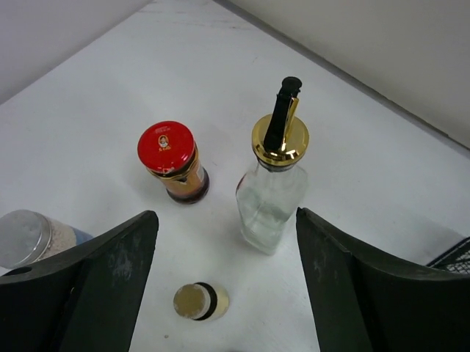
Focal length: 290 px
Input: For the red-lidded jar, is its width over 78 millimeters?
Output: no
